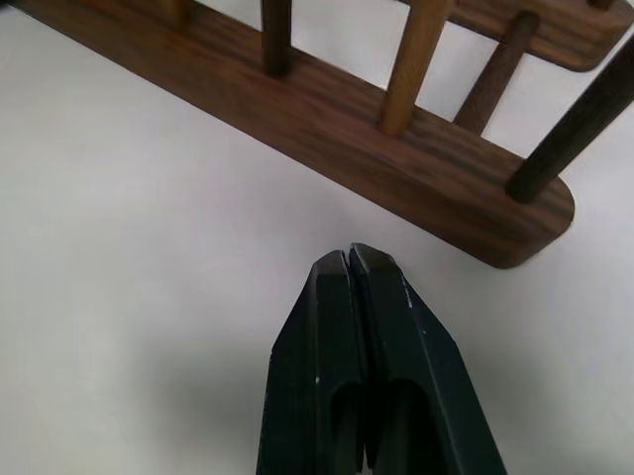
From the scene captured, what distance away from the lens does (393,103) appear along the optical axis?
0.323 feet

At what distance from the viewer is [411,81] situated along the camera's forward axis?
0.09 m

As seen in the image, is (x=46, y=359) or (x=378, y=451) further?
(x=46, y=359)

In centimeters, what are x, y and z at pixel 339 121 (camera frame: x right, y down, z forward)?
(0.8, -3.2, 11.0)

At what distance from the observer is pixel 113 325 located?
0.10m

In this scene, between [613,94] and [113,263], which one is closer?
[613,94]

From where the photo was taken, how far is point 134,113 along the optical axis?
127 millimetres

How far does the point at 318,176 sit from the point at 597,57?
131 mm

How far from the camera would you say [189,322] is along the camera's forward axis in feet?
0.32

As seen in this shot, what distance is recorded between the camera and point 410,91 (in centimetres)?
9.5

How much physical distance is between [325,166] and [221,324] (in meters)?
0.05

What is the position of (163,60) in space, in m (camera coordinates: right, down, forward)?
(-0.048, -0.056, 0.125)

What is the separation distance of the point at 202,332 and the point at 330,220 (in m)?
0.05

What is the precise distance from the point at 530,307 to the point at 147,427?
10.0 cm

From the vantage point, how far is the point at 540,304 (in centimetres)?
10.6

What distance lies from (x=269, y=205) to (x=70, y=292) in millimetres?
57

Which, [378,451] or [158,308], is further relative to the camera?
[158,308]

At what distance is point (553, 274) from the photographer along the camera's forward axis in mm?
110

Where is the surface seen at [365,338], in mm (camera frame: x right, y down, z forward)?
(9, 18, 67)

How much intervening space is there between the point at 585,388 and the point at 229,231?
0.10m

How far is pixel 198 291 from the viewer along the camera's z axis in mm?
101
